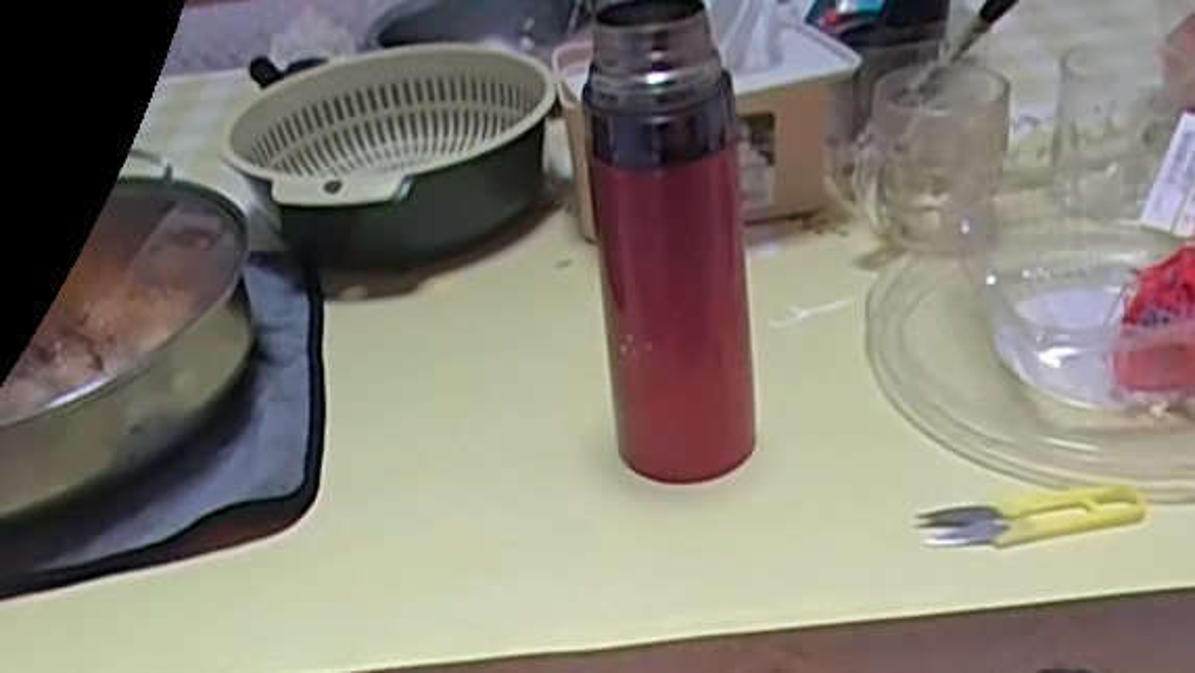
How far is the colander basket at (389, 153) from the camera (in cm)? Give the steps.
Edge pixels: (223, 154), (555, 87)
Physical size: about 23.4 cm
Size in pixels = sqrt((555 - 223)^2 + (154 - 87)^2) = 339 px
Focal length: about 1170 px
Depth = focal length * physical size / size in pixels = 1170 * 23.4 / 339 = 80.8 cm
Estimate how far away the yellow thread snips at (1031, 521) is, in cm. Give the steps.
Edge pixels: (924, 535), (1143, 500)
Physical size: about 9.7 cm
Size in pixels = sqrt((1143 - 924)^2 + (535 - 500)^2) = 222 px
Depth = focal length * physical size / size in pixels = 1170 * 9.7 / 222 = 51.1 cm
